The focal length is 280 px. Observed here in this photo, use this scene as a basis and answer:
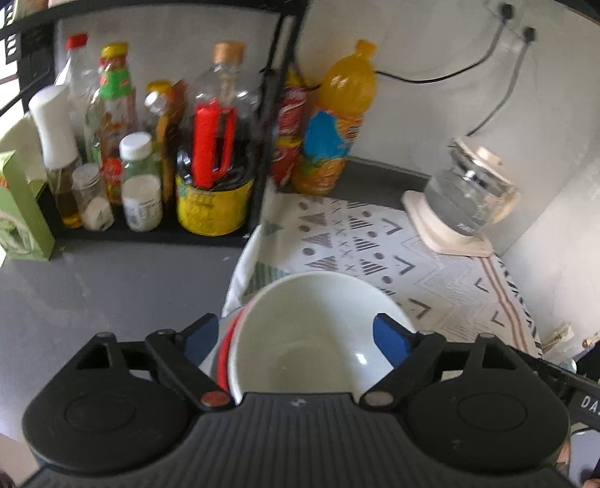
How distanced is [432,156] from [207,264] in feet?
1.76

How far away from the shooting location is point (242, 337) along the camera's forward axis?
0.18 meters

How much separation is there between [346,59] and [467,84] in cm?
29.5

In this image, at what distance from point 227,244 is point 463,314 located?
16.21 inches

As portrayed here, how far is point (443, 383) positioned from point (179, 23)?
0.48 meters

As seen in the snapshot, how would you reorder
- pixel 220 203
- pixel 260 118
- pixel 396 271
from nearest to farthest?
pixel 260 118, pixel 220 203, pixel 396 271

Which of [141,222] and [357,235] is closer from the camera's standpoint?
[141,222]

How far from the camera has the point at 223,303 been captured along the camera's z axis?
335mm

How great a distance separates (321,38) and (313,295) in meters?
0.39

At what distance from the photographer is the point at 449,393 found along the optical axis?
5.7 centimetres

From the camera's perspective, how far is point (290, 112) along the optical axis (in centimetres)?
39.1

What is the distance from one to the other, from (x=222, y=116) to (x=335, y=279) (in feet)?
0.64

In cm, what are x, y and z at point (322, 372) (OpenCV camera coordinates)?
(2.3, 11.1, 23.7)

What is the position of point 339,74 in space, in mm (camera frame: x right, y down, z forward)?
(61, -252, 342)

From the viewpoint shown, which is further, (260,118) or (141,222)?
(141,222)

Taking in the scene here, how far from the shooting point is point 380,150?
1.796ft

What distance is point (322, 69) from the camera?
39.0cm

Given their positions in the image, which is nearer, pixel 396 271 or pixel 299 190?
pixel 396 271

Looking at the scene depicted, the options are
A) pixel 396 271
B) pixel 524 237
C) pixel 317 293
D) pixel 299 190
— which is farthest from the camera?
pixel 524 237

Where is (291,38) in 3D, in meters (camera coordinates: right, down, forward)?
(-0.005, -0.204, 0.212)

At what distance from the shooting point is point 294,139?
432 mm

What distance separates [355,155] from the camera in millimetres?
553

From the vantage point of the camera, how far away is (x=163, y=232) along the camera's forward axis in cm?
36.1
